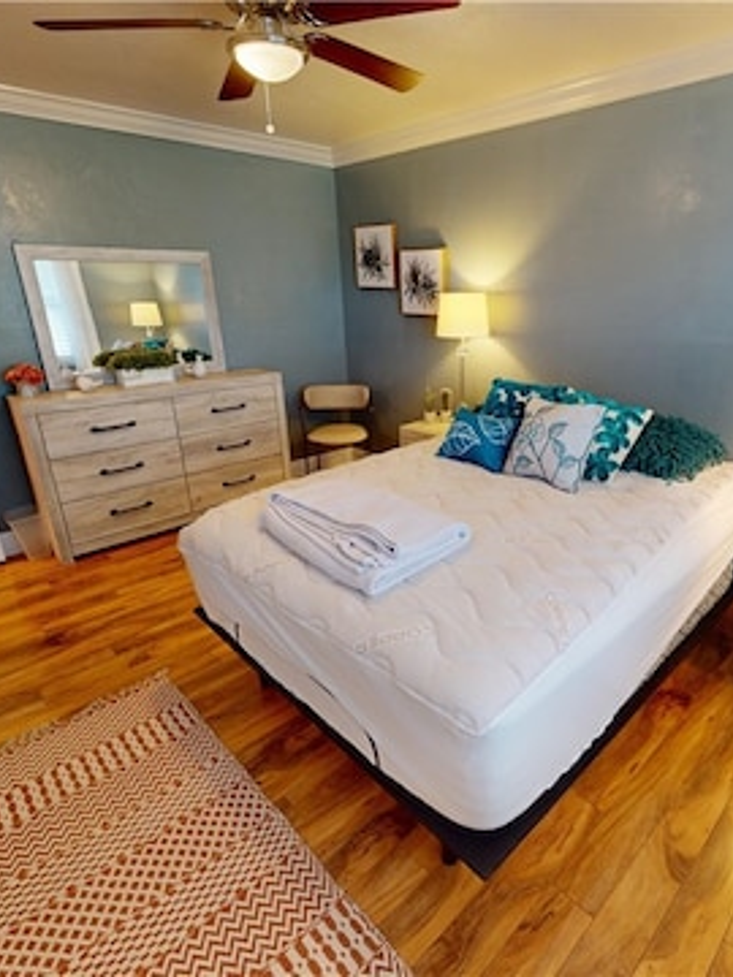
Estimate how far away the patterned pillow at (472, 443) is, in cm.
241.6
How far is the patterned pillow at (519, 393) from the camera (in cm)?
254.3
